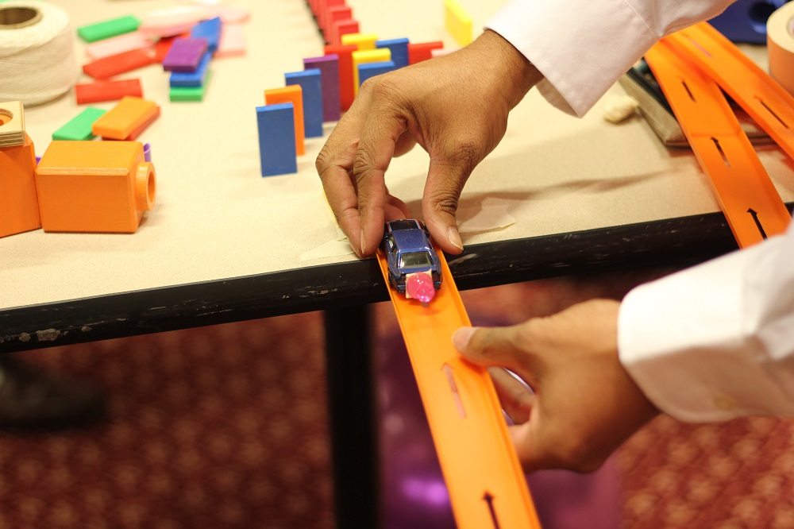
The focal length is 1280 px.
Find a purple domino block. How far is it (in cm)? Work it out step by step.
Pixel: (328, 84)
Edge pixels: (322, 56), (334, 121)
Span in pixels = √((334 - 322)² + (121 - 56)²) = 66 px
Real span ≈ 4.4 cm
Distance = focal length · real span / span in pixels = 1280 · 4.4 / 66 = 85.3 cm
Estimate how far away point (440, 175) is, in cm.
74.5
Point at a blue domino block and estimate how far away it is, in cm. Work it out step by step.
Pixel: (276, 139)
Edge pixels: (275, 105), (279, 174)
Span in pixels = √((279 - 275)² + (174 - 105)²) = 69 px
Real span ≈ 4.3 cm
Distance = focal length · real span / span in pixels = 1280 · 4.3 / 69 = 79.8 cm
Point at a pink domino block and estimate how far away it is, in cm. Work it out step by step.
Pixel: (117, 45)
Edge pixels: (86, 52), (151, 40)
Span in pixels = √((151 - 86)² + (52 - 40)²) = 66 px
Real span ≈ 4.8 cm
Distance = focal length · real span / span in pixels = 1280 · 4.8 / 66 = 93.1 cm
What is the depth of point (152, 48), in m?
0.938
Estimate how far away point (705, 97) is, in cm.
84.1
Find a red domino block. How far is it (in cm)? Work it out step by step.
Pixel: (119, 63)
Edge pixels: (83, 71), (154, 55)
Span in pixels = √((154 - 83)² + (71 - 55)²) = 73 px
Real span ≈ 5.1 cm
Distance = focal length · real span / span in pixels = 1280 · 5.1 / 73 = 89.4 cm
